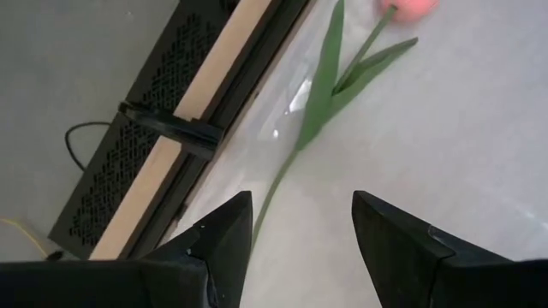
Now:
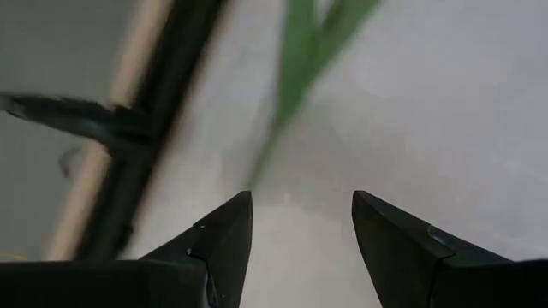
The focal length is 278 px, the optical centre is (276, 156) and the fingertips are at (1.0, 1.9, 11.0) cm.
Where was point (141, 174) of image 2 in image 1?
[201, 168]
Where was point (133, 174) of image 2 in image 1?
[197, 167]
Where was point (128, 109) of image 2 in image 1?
[201, 121]
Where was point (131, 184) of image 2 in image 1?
[194, 174]
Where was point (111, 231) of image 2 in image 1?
[174, 206]
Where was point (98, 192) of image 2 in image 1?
[167, 174]
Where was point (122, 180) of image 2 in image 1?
[188, 171]
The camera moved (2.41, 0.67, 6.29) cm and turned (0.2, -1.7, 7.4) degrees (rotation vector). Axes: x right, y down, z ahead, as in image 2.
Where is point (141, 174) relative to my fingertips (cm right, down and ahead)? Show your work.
Same point in image 1: (201, 168)
Lens distortion: small
With the camera's turn undone = (201, 168) rotated by (-0.2, 1.7, -7.4) degrees = (212, 178)
Parallax in x = 212 - 141 = 71 px
Pixels from centre = 212 - 276 = -64 px
Depth = (focal length · move right - pixels from centre · move ahead) / parallax = (278 · 2.41 - (-64) · 6.29) / 71 = (669.98 - (-402.56)) / 71 = 1072.54 / 71 = 15.1 cm
Right of the camera = (x - centre x) · depth / focal length = (141 - 276) · 15.1 / 278 = -7.3 cm
Down from the camera = (y - centre y) · depth / focal length = (174 - 156) · 15.1 / 278 = 1.0 cm
From the fingertips = (right, down, depth) - fingertips = (-7.3, 1.0, 15.1) - (1.0, 1.9, 11.0) = (-8.3, -0.9, 4.1) cm
Between the fingers? no
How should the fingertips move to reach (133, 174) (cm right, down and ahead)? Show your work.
Same point in image 1: (197, 167)
Lens distortion: small
With the camera's turn undone = (197, 167) rotated by (-0.2, 1.7, -7.4) degrees = (208, 177)
Parallax in x = 208 - 133 = 75 px
Pixels from centre = 208 - 276 = -68 px
Depth = (focal length · move right - pixels from centre · move ahead) / parallax = (278 · 2.41 - (-68) · 6.29) / 75 = (669.98 - (-427.72)) / 75 = 1097.7 / 75 = 14.6 cm
Right of the camera = (x - centre x) · depth / focal length = (133 - 276) · 14.6 / 278 = -7.5 cm
Down from the camera = (y - centre y) · depth / focal length = (174 - 156) · 14.6 / 278 = 0.9 cm
From the fingertips = (right, down, depth) - fingertips = (-7.5, 0.9, 14.6) - (1.0, 1.9, 11.0) = (-8.5, -1.0, 3.6) cm
Between the fingers? no
